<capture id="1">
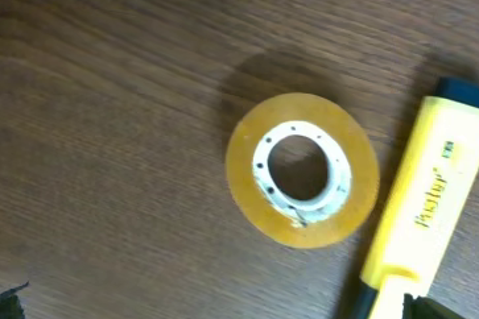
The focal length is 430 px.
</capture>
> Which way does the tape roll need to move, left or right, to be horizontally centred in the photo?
Left
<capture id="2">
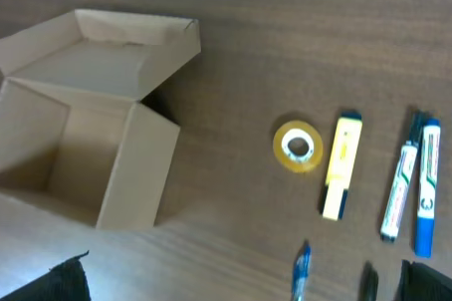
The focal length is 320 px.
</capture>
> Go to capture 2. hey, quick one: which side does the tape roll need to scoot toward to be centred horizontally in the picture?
Left
